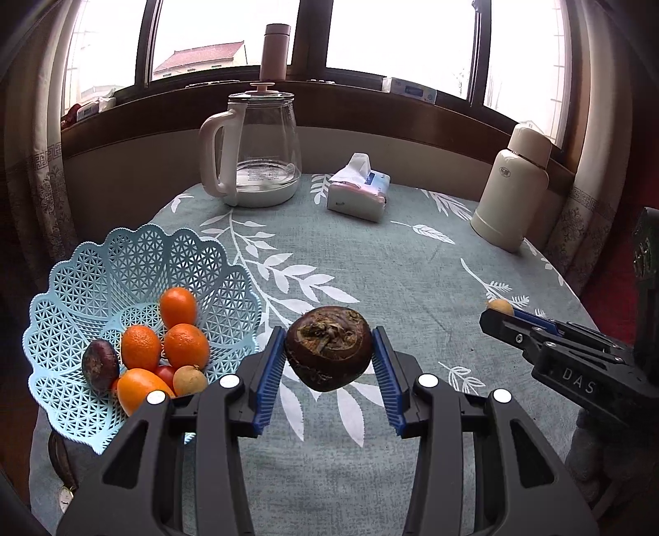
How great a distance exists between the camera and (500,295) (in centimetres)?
29.5

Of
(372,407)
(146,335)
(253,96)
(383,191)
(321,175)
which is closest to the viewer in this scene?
(146,335)

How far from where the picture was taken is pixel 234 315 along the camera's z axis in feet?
0.652

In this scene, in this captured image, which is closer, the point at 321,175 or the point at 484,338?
the point at 484,338

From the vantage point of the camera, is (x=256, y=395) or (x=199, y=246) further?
(x=199, y=246)

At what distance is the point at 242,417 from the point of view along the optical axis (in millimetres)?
65

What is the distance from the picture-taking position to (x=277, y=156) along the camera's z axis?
392 millimetres

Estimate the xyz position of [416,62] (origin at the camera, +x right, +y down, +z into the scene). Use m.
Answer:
(0.280, -0.649, 0.552)

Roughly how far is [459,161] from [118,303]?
787 millimetres

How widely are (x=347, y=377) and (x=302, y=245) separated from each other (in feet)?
0.770

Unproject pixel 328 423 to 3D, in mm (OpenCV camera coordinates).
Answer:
(1, 111, 161)

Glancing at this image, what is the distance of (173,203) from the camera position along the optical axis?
375mm

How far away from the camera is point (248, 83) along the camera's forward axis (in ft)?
1.497

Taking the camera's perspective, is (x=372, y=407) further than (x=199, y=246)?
No

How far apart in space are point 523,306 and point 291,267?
1.085ft

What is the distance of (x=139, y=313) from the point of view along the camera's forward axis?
0.637ft

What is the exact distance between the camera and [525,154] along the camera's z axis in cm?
31.6

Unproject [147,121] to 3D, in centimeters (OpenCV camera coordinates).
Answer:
(-47.6, -39.6, 45.9)

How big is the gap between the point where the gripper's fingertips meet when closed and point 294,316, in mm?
111

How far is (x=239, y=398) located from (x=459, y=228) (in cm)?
47.6

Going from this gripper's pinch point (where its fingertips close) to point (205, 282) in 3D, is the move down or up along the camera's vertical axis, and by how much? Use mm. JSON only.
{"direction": "up", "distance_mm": 23}

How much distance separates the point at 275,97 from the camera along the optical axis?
31.1cm

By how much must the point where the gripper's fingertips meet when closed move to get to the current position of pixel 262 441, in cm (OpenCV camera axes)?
(-4.4, 8.3, 1.1)

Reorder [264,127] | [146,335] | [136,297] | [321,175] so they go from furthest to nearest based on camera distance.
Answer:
[321,175]
[264,127]
[136,297]
[146,335]

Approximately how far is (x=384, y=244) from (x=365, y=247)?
3.0 centimetres

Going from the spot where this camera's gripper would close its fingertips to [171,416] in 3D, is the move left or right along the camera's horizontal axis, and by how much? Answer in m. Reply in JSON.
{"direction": "left", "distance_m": 0.050}

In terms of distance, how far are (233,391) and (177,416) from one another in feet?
0.072
